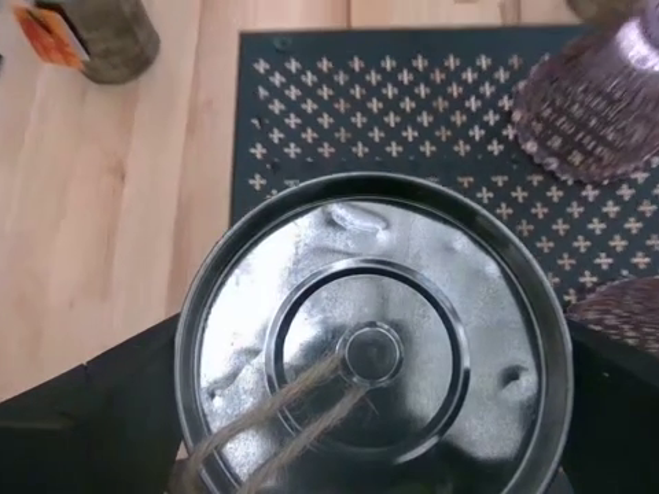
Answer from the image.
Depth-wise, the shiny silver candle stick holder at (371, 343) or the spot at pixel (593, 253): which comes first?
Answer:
the shiny silver candle stick holder at (371, 343)
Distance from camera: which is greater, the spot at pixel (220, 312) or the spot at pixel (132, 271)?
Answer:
the spot at pixel (132, 271)
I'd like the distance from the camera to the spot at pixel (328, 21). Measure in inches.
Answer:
15.9 inches
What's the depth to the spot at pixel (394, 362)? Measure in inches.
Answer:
3.5 inches
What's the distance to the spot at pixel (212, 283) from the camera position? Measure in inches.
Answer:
3.6 inches
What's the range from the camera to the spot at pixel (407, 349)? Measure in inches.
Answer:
3.6 inches
